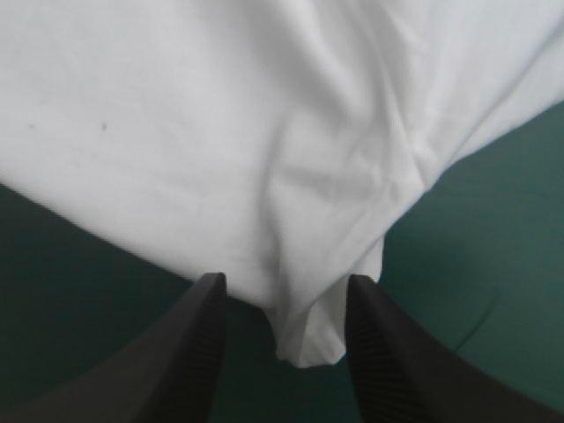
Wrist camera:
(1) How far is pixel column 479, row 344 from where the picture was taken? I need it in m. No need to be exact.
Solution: 0.15 m
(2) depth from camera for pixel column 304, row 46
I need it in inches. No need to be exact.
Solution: 5 in
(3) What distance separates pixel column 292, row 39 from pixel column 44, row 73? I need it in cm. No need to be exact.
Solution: 9 cm
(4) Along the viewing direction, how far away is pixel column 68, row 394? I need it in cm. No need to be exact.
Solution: 7 cm
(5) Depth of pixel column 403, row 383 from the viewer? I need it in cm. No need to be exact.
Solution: 7 cm
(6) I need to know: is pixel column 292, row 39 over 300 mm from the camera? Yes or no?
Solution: no
